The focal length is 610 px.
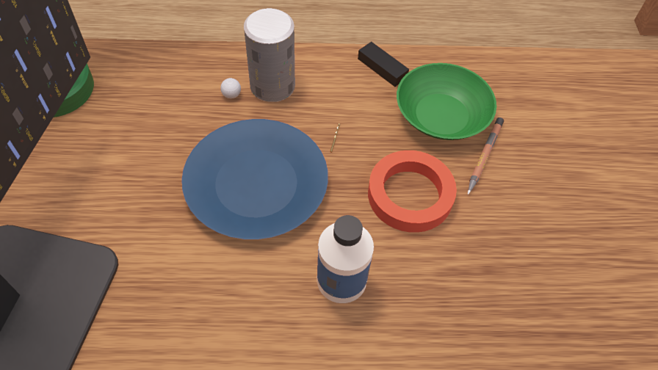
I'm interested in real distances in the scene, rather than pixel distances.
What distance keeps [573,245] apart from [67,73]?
642mm

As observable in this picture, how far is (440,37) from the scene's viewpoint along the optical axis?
1.99 m

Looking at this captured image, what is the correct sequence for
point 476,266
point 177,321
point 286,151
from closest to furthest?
point 177,321
point 476,266
point 286,151

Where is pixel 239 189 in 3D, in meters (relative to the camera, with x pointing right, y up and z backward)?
(-0.117, -0.005, -0.801)

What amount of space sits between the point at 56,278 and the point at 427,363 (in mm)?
438

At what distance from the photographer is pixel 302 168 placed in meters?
0.82

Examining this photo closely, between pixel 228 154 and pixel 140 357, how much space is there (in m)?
0.28

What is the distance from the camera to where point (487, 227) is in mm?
786

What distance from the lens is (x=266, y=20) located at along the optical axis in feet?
2.65

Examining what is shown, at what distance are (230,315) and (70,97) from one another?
0.39 metres

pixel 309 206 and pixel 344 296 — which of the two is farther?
pixel 309 206

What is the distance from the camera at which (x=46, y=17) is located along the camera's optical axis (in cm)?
62.7

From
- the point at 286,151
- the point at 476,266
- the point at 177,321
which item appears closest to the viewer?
the point at 177,321

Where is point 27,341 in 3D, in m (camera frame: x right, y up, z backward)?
(-0.331, -0.172, -0.675)

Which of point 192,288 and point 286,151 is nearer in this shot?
point 192,288

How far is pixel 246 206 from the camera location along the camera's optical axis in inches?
30.96

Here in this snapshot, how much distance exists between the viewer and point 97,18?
1980mm

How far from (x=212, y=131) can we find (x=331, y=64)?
222mm

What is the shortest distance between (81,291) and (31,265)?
7.2 centimetres

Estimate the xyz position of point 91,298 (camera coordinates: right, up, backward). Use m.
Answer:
(-0.273, -0.130, -0.705)

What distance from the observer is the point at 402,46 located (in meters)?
0.96

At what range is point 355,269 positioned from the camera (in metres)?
0.65
